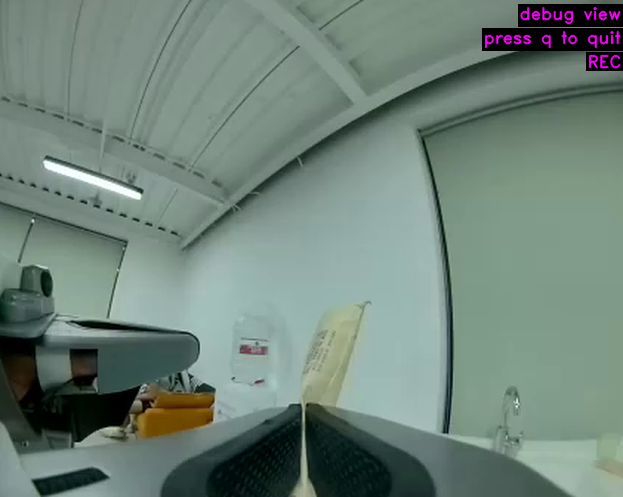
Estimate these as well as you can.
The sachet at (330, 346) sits 0.12 metres from the camera.
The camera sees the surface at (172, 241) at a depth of 3.81 metres.
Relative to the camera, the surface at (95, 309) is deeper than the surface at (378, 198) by 1.27 metres.
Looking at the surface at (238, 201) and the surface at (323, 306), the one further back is the surface at (238, 201).
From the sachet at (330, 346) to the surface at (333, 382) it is 0.02 metres.
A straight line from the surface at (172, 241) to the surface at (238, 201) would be 1.96 metres long.
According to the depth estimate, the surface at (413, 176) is 1.23 metres from the camera.
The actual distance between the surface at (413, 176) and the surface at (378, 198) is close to 0.24 metres.
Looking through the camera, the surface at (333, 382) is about 0.11 metres away.
